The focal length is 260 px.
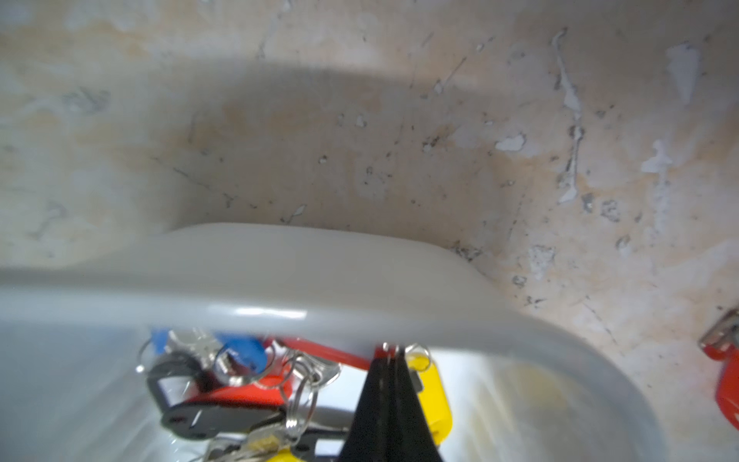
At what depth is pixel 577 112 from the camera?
0.093m

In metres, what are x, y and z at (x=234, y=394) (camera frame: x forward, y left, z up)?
(0.108, 0.060, -0.066)

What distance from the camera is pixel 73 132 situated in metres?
0.087

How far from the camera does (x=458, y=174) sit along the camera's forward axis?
0.098 meters

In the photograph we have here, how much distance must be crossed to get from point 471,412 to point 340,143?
0.129 metres

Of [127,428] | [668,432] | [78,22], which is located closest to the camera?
[78,22]

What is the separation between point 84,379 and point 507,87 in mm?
167

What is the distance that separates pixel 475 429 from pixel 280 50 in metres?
0.168

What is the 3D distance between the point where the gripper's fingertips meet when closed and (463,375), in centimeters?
5.0

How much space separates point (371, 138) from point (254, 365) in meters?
0.093

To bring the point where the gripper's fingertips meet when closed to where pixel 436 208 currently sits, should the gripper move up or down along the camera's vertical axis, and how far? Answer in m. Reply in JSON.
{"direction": "up", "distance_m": 0.057}

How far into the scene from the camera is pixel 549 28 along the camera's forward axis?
8.5cm

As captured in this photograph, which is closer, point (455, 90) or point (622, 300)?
point (455, 90)

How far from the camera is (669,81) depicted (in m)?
0.091

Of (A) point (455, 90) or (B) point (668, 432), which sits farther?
(B) point (668, 432)

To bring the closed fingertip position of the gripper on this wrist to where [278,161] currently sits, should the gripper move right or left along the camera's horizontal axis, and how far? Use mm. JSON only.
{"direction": "left", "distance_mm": 36}

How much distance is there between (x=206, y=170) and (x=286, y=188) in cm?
2.9

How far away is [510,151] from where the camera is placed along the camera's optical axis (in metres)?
0.096

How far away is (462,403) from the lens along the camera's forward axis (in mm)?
126

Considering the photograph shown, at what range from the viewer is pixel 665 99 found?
93 millimetres

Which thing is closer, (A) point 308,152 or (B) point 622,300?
(A) point 308,152

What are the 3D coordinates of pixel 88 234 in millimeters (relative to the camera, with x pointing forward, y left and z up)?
(98, 110, -3)

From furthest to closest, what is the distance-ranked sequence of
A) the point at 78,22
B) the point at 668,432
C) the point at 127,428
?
the point at 668,432 → the point at 127,428 → the point at 78,22

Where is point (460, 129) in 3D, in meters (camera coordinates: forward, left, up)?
(0.093, -0.030, 0.033)

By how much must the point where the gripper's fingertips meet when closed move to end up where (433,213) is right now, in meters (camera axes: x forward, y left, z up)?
(0.006, -0.021, 0.056)

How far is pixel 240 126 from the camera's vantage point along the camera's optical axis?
0.089 m

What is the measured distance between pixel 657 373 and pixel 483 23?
0.178 m
